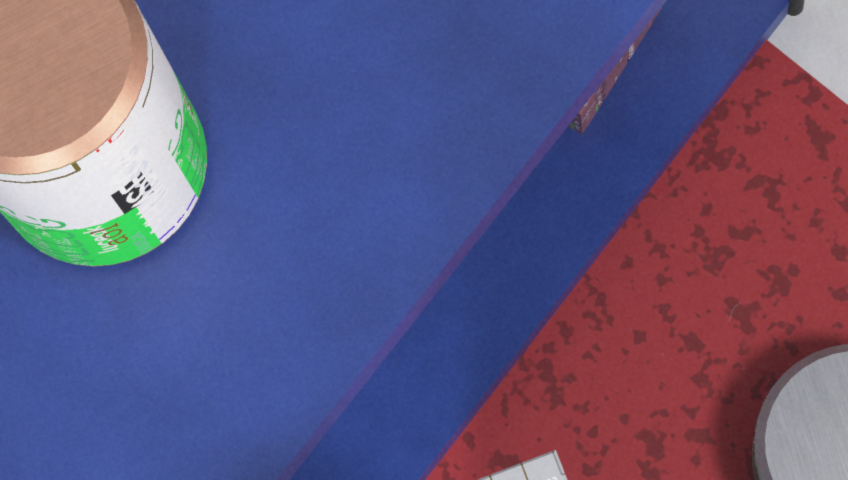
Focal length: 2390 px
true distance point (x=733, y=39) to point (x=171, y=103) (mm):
348
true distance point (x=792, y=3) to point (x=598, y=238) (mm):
135
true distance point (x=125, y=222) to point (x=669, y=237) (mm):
315
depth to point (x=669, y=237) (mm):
1022
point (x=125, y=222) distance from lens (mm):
780
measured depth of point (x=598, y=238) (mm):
1012
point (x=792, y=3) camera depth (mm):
1034
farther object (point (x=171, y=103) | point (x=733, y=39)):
point (x=733, y=39)
